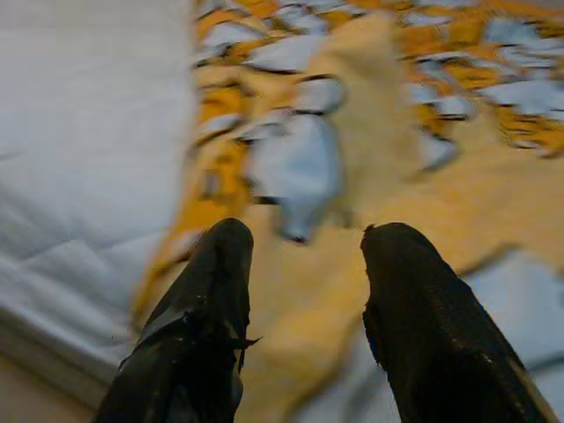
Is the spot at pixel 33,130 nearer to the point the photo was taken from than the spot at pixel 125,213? no
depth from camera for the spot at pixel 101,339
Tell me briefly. About 34.2 cm.
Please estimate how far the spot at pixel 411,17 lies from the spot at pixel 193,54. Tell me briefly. Best guess: 54.0 cm.
